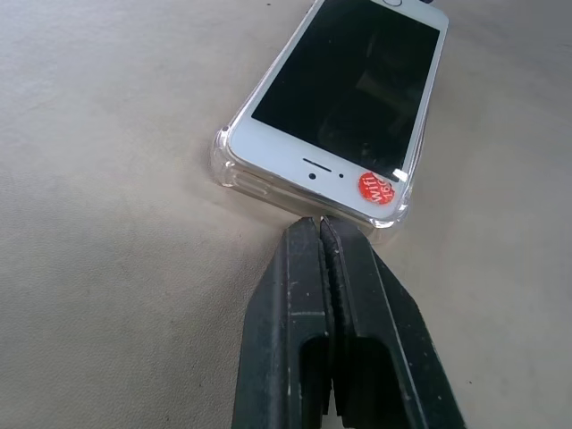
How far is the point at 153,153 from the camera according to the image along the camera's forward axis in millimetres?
111

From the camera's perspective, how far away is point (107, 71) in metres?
0.123

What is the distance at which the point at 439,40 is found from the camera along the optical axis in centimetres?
15.0

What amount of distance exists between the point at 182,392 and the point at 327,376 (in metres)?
0.039

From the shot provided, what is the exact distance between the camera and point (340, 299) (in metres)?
0.063

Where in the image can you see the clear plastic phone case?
(234,174)

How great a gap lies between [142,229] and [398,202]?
7.5 centimetres

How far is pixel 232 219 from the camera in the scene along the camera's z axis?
106 mm

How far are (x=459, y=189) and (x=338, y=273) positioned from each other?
0.084 m

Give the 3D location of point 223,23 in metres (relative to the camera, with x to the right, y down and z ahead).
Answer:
(-0.026, -0.081, 0.146)

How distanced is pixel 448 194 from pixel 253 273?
3.06 inches

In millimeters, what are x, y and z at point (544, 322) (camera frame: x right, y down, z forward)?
(80, 33, 108)

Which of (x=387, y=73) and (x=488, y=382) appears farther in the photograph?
(x=387, y=73)

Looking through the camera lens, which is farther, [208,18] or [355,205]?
[208,18]

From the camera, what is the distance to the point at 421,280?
0.355 ft

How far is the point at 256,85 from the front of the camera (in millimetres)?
133

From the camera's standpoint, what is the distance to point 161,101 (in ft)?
0.397
